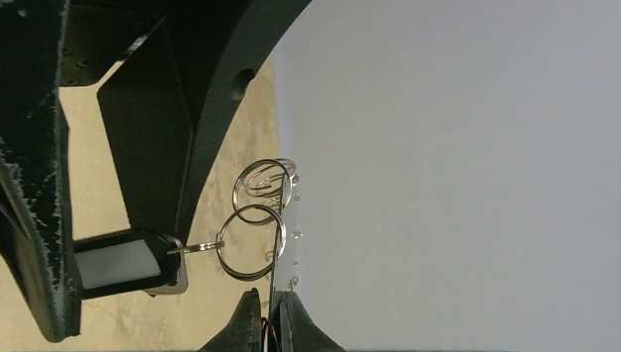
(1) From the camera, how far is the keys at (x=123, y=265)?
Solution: About 5.1 in.
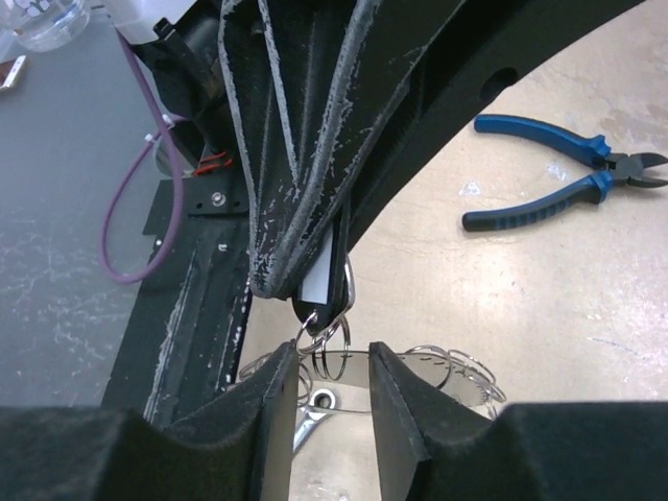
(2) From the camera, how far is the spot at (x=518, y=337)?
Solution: About 12.3 in.
